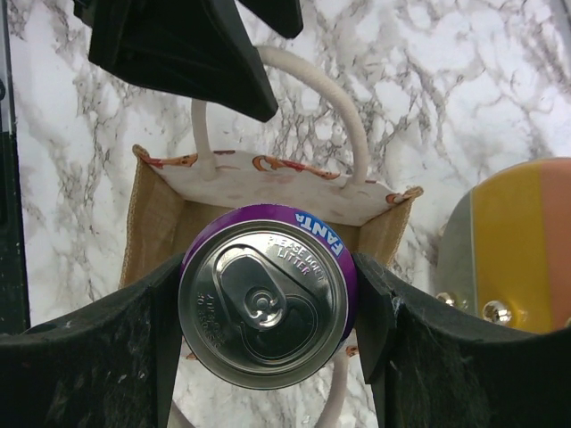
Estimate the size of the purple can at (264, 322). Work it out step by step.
True span ≈ 6.0 cm
Edges: (258, 388), (277, 205)
Span in pixels = √((277 - 258)² + (388 - 205)²) = 184 px
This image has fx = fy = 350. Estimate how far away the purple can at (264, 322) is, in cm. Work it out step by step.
Depth = focal length · true span / span in pixels = 350 · 6.0 / 184 = 11.4 cm
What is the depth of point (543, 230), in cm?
23.7
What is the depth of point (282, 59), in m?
0.171
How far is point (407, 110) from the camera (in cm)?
43.6
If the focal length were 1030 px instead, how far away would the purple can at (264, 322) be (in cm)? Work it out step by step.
Depth = focal length · true span / span in pixels = 1030 · 6.0 / 184 = 33.6 cm
